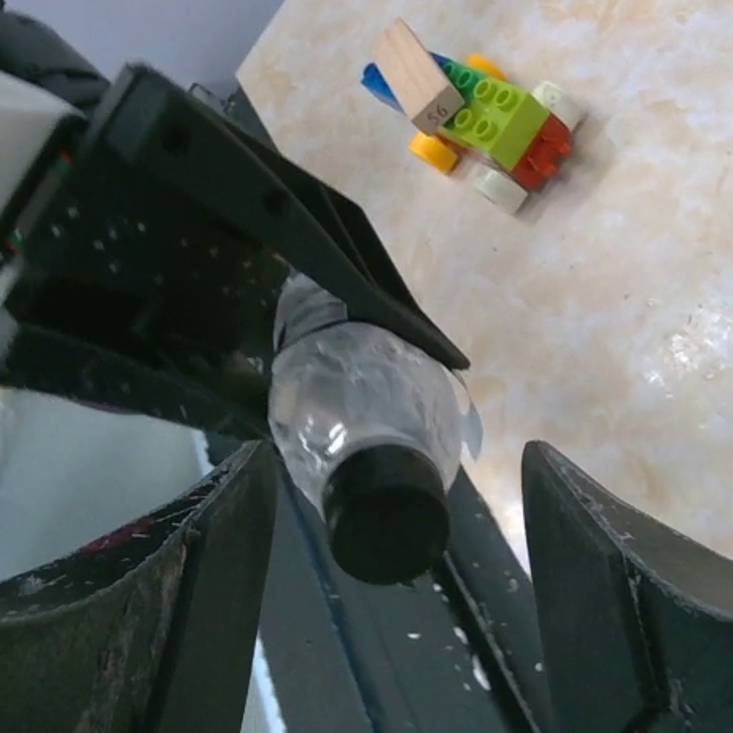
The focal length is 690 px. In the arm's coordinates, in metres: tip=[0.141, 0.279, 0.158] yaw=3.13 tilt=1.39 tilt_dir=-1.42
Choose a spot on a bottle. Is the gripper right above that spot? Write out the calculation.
Bottle: pixel (364, 407)
Where the gripper would land: (433, 463)
Error right in the image: about -0.022 m
Error up in the image: about 0.020 m
Image right, in the arm's axes = (cos(yaw), sin(yaw)) = (cos(3.13), sin(3.13)) = (-1.000, 0.012)
Image up, in the arm's axes = (-sin(yaw), cos(yaw)) = (-0.012, -1.000)
Move = error right * image right + error up * image up = -0.022 * (-1.000, 0.012) + 0.020 * (-0.012, -1.000) = (0.022, -0.020) m
New position = tip + move = (0.141, 0.279) + (0.022, -0.020) = (0.163, 0.259) m
Distance to move = sqrt(0.022^2 + (-0.020)^2) = 0.030 m
Lined up (within 0.02 m)? 0.030 >= 0.02, so no
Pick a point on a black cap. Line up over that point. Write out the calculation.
Black cap: pixel (387, 519)
Where the gripper would land: (433, 463)
Error right in the image: about -0.010 m
Error up in the image: about -0.012 m
Image right, in the arm's axes = (cos(yaw), sin(yaw)) = (cos(3.13), sin(3.13)) = (-1.000, 0.012)
Image up, in the arm's axes = (-sin(yaw), cos(yaw)) = (-0.012, -1.000)
Move = error right * image right + error up * image up = -0.010 * (-1.000, 0.012) + (-0.012) * (-0.012, -1.000) = (0.010, 0.012) m
New position = tip + move = (0.141, 0.279) + (0.010, 0.012) = (0.151, 0.291) m
Distance to move = sqrt(0.010^2 + 0.012^2) = 0.016 m
Already lined up (within 0.02 m)? 0.016 < 0.02, so yes
